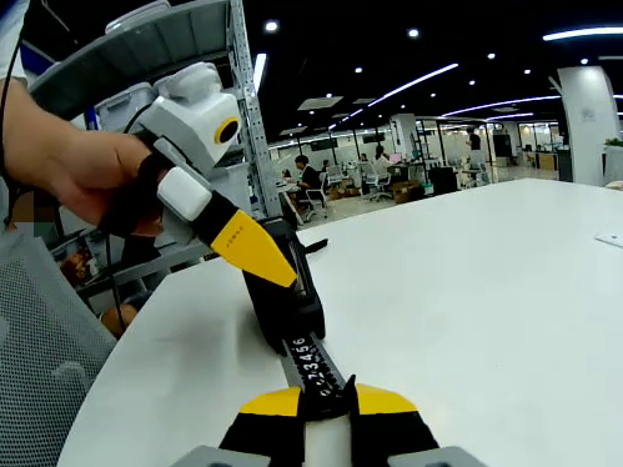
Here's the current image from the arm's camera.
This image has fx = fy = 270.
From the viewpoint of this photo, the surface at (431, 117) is 5071 mm away.
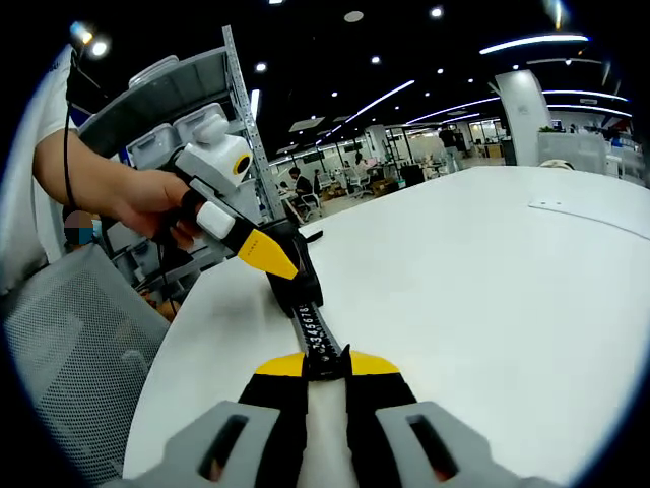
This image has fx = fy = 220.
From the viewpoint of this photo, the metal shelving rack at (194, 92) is 955 mm away.
